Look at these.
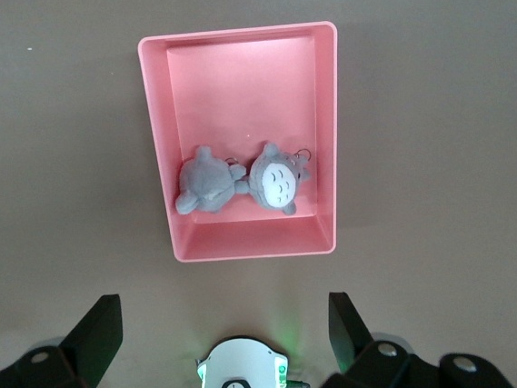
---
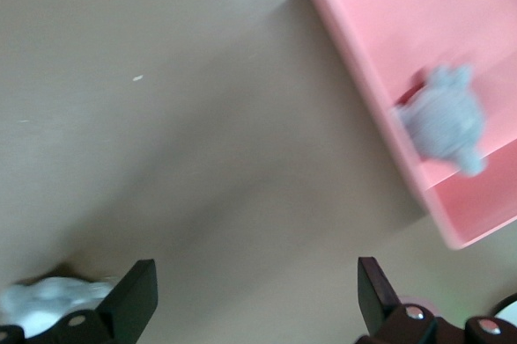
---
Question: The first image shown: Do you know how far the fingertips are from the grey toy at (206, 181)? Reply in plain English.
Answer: About 36.4 centimeters.

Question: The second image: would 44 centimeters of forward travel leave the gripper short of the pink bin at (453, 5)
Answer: No.

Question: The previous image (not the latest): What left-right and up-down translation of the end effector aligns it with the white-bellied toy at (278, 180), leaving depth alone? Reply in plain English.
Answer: Shift 5.8 centimeters right and 0.6 centimeters up.

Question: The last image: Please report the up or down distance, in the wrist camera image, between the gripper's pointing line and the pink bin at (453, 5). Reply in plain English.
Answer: Roughly 18.1 centimeters up.

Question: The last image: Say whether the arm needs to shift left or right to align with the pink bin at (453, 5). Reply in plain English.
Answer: Right, I think.

